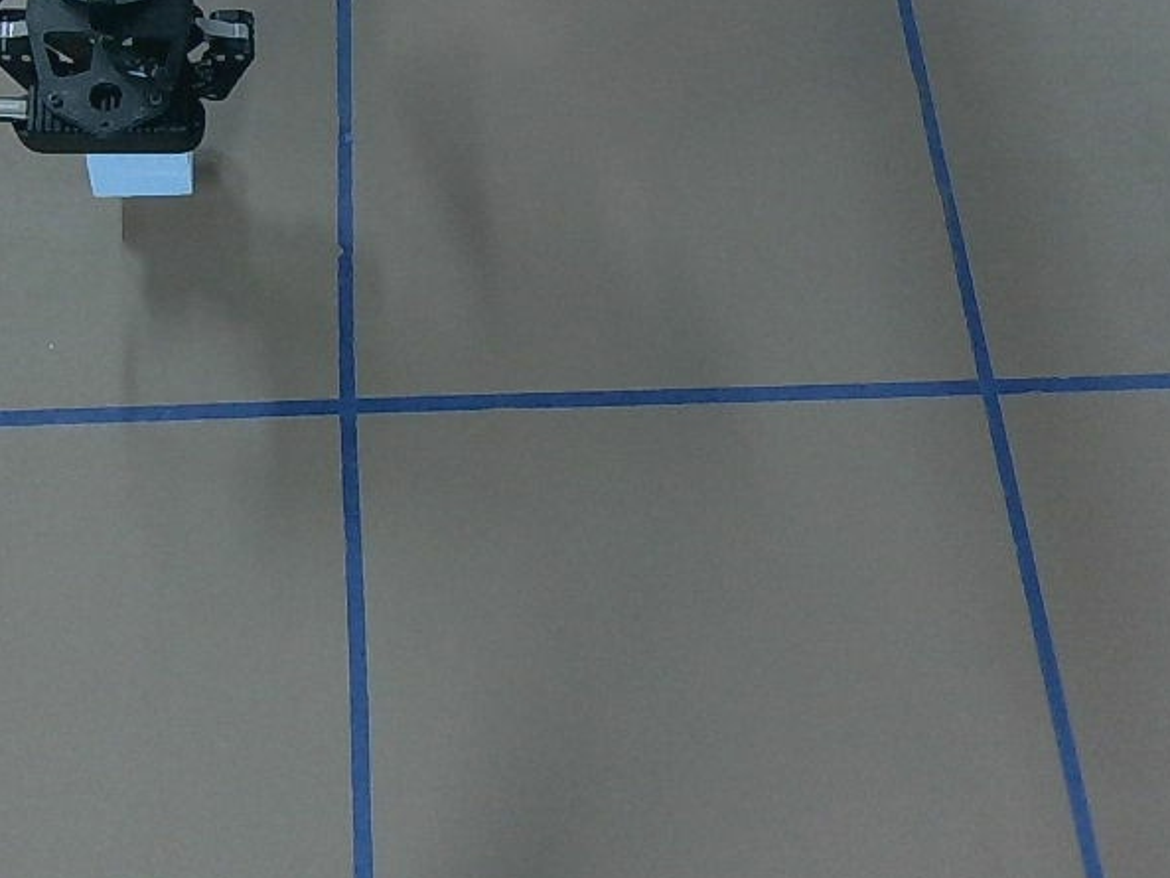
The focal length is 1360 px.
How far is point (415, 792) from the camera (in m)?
0.747
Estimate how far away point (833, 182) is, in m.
0.920
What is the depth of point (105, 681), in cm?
76.1
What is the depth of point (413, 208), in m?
0.890
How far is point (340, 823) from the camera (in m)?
0.736
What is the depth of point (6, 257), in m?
0.868
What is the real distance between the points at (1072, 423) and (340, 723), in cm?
48.5
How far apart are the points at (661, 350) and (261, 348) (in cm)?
25.1
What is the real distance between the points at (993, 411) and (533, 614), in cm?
31.8
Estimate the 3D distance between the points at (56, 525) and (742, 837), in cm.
42.6
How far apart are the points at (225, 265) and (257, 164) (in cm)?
7.2
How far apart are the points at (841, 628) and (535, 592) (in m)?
0.179
